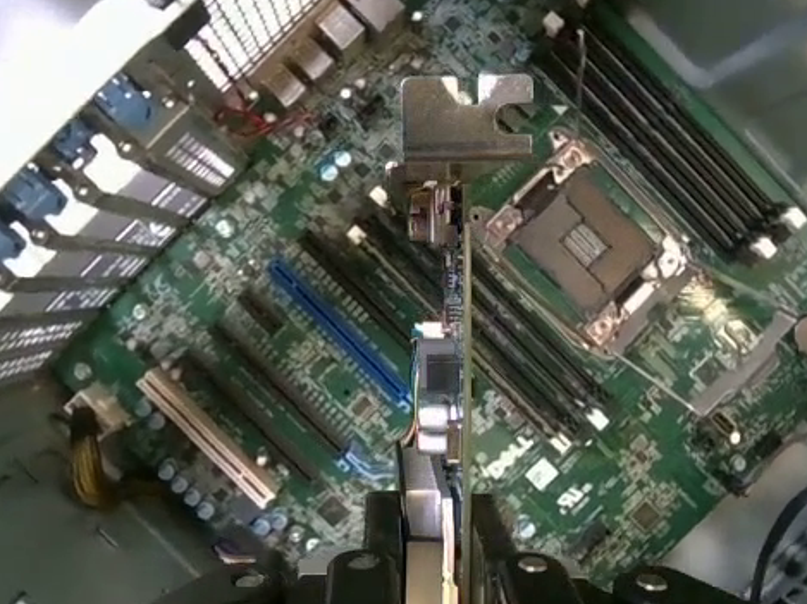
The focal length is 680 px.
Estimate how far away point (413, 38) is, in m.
0.329
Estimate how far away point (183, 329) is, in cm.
33.4
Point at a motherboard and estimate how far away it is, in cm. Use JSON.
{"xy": [670, 319], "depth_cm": 33.4}
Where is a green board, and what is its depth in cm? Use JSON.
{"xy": [616, 499], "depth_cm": 33.7}
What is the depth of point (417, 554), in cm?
12.9
